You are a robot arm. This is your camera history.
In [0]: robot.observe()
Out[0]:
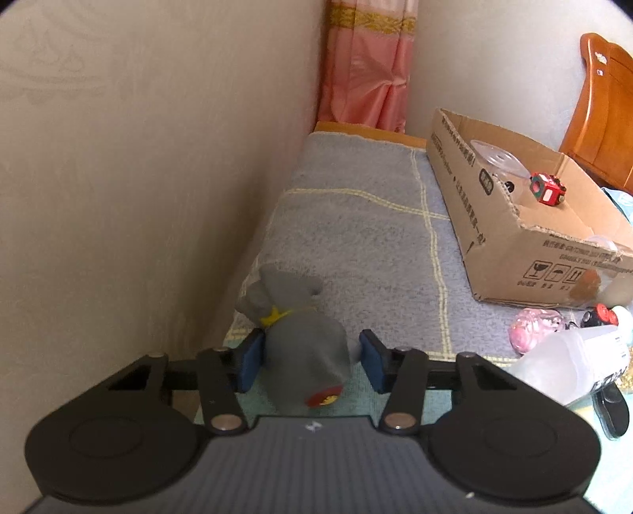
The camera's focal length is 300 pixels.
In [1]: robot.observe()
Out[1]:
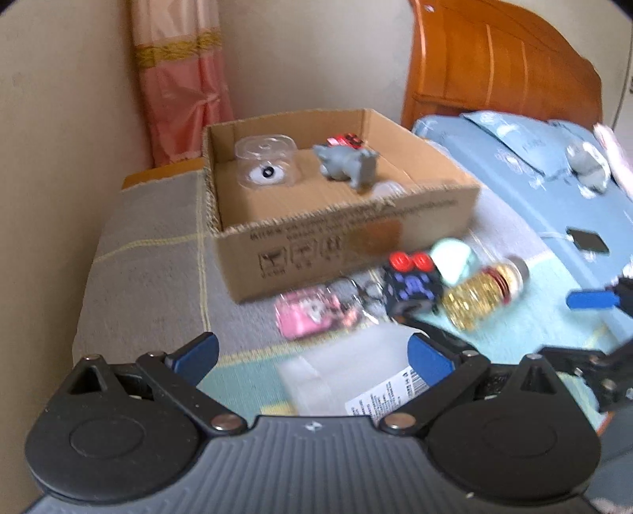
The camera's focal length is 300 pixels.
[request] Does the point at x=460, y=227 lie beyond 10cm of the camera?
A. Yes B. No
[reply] A. Yes
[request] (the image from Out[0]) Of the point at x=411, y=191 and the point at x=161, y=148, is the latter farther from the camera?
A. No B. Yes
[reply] A. No
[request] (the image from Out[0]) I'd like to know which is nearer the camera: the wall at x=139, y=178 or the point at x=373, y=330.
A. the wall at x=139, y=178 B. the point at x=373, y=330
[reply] A. the wall at x=139, y=178
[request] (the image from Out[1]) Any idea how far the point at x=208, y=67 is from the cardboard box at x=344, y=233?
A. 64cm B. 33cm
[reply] A. 64cm
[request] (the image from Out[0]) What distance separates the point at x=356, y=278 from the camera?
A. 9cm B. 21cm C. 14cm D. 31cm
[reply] B. 21cm
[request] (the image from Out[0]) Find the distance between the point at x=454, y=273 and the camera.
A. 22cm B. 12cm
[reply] A. 22cm
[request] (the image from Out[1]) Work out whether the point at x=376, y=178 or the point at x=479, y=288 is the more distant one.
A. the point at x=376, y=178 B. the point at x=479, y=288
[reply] A. the point at x=376, y=178
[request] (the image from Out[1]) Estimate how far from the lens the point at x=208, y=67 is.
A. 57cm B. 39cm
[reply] A. 57cm
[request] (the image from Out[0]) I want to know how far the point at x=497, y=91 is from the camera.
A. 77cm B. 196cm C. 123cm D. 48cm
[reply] A. 77cm
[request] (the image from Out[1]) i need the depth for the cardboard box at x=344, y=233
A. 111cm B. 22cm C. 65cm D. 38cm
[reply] B. 22cm
